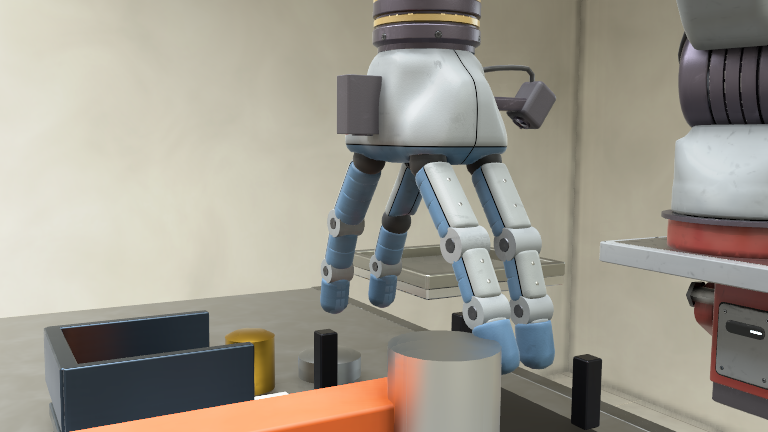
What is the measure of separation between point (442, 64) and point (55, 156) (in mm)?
2264

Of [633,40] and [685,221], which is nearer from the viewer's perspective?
[685,221]

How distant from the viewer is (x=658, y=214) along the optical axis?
3.065m

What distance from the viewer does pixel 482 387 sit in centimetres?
30.0

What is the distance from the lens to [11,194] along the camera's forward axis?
2297mm

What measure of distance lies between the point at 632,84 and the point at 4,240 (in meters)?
2.526

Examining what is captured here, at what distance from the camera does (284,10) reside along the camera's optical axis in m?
2.688

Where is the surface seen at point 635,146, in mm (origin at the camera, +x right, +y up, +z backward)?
(1095, 303, -3156)

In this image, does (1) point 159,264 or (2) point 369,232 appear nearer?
(1) point 159,264

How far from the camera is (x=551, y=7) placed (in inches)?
130.55

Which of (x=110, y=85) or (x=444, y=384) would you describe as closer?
(x=444, y=384)

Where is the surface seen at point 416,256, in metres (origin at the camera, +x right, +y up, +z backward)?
(0.031, -0.039, -0.702)

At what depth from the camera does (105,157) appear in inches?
95.48

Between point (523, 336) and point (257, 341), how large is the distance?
0.492 metres

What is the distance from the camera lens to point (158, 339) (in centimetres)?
75.9

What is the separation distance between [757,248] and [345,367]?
474 millimetres

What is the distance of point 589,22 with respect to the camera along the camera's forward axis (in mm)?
3360

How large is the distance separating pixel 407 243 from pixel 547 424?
2399mm

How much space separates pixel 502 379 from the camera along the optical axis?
0.865 metres

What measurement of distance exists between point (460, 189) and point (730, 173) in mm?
560

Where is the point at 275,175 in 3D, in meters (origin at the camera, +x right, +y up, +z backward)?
(-0.408, 0.152, -2.728)

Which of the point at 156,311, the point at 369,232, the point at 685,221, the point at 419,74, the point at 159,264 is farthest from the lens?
the point at 369,232

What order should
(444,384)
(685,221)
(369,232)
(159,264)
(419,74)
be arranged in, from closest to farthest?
(444,384) < (419,74) < (685,221) < (159,264) < (369,232)
